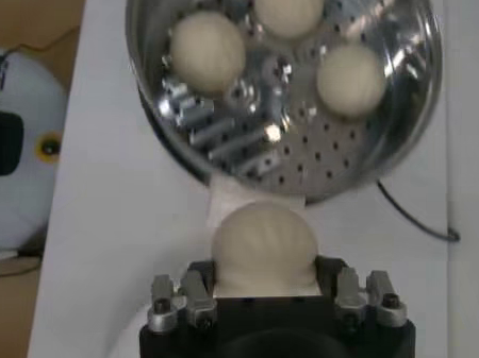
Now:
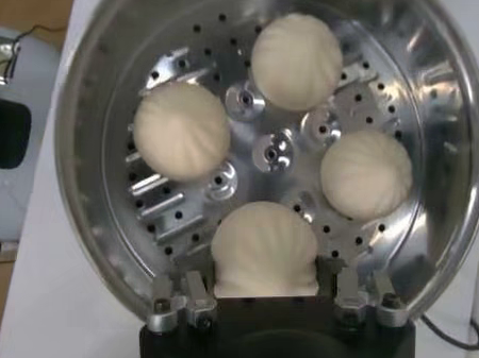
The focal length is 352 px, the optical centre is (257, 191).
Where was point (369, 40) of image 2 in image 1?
out of view
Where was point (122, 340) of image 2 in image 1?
[154, 273]
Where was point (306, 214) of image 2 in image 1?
[308, 116]
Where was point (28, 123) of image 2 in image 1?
[20, 131]
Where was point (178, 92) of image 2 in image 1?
[207, 16]
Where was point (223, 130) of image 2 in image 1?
[241, 45]
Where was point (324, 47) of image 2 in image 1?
out of view
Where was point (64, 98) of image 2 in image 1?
[128, 12]
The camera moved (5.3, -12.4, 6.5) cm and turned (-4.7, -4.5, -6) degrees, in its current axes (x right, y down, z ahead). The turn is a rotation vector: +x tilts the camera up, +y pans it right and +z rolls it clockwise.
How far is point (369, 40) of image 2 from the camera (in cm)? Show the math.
In image 1: out of view, so can't triangulate
Depth: about 31.5 cm
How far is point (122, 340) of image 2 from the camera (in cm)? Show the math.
In image 1: (154, 273)
Lens distortion: small
With the camera's turn undone = (154, 273) rotated by (4.7, 4.5, 6) degrees = (178, 232)
Parallax in y = 232 - 340 = -108 px
Pixels from centre = 232 - 191 = 41 px
Depth = (focal length * move down - pixels from centre * move ahead) / parallax = (352 * (-12.4) - 41 * 6.5) / (-108) = (-4364.8 - 266.5) / (-108) = -4631.3 / (-108) = 42.9 cm
